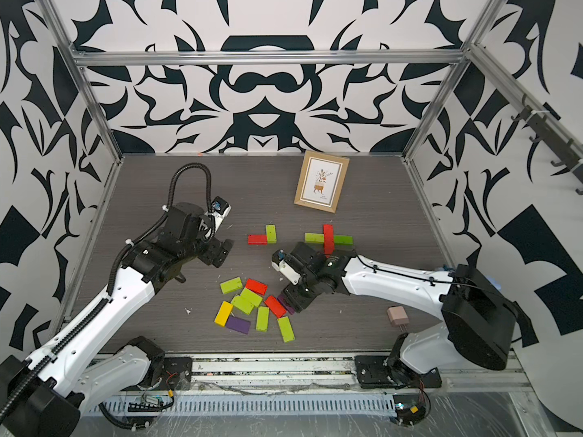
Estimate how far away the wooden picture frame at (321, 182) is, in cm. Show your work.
Opposite edges: (315, 208), (327, 155)
True size ≈ 18.8 cm
Size in the image = √((327 − 315)² + (208 − 155)²) = 54 px
Focal length ≈ 310 px
Distance from the camera = focal length × true size / size in the image = 310 × 18.8 / 54 = 107.9 cm
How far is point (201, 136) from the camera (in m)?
1.20
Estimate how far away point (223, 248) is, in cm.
69.8
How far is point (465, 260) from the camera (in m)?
0.96
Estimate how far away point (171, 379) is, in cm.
72.9
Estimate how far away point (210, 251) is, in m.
0.69
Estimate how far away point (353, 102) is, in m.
1.10
